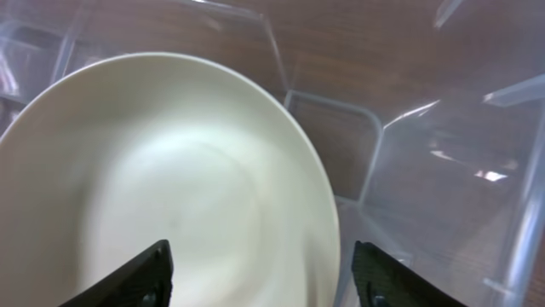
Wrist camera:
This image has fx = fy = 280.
the container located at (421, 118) above/below tool axis (wrist cam) (centimetres; count down as positive): -1
L/R of the container w.r.t. gripper: right
TCP to the container along tool axis (centimetres): 12
